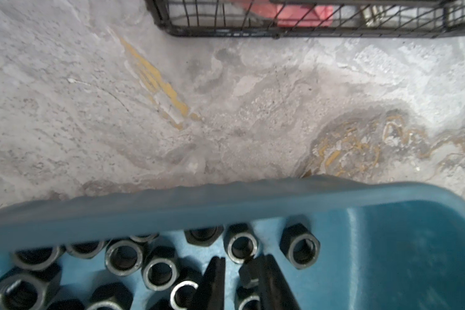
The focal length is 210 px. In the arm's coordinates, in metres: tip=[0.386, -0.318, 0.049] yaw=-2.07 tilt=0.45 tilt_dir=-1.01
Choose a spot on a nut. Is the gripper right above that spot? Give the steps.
Nut: pixel (300, 245)
Going straight down, the gripper lands at: (232, 236)
Error right in the image ≈ 0.042 m
Error up in the image ≈ -0.011 m
Image right, in the arm's axes = (cos(yaw), sin(yaw)) = (cos(-2.07), sin(-2.07)) = (-0.479, -0.878)
Image up, in the arm's axes = (-sin(yaw), cos(yaw)) = (0.878, -0.479)
Move = error right × image right + error up × image up = 0.042 × (-0.479, -0.878) + (-0.011) × (0.878, -0.479) = (-0.030, -0.032) m
Goal = tip + move = (0.386, -0.318) + (-0.030, -0.032) = (0.356, -0.350) m
Distance to move = √((-0.030)² + (-0.032)²) = 0.044 m
Lined up (within 0.02 m)? 0.044 ≥ 0.02, so no
